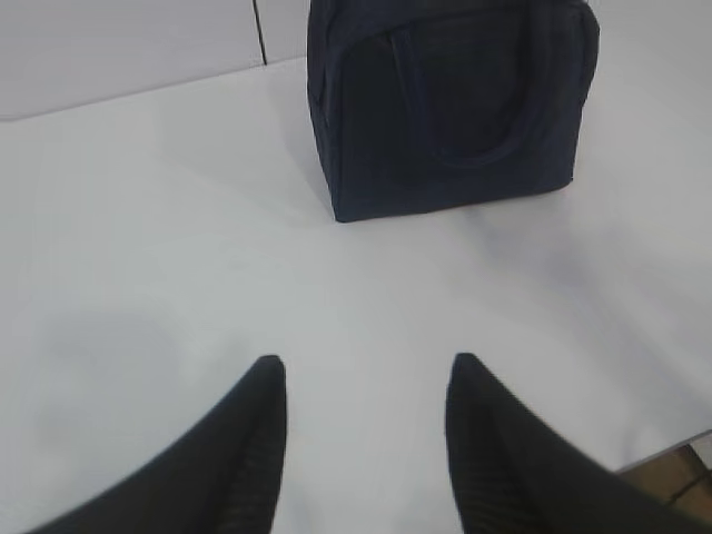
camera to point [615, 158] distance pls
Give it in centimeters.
Approx. 47 centimeters.
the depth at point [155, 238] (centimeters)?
Approx. 41 centimeters.
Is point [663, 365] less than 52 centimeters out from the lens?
Yes.
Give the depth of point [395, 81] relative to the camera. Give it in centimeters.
Approx. 33 centimeters.
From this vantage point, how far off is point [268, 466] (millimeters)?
Approx. 101 millimeters.
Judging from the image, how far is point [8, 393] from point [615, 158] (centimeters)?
Approx. 48 centimeters.
